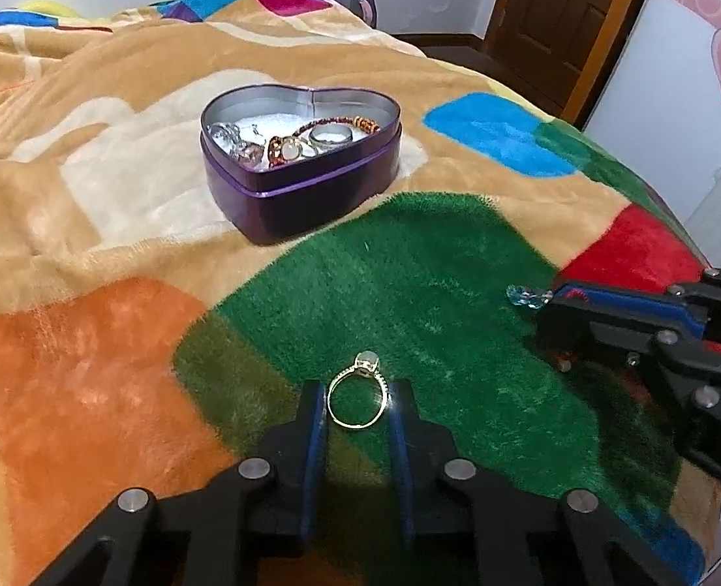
Camera-to-spot at column 120, row 432 range in centimeters? A rough figure will do. Answer: ~9 cm
Estimate the camera's range to the spot at column 199, row 21. Measure in centimeters. A rough figure will do. Answer: ~52 cm
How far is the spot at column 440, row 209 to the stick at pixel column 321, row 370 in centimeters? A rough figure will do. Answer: Not in frame
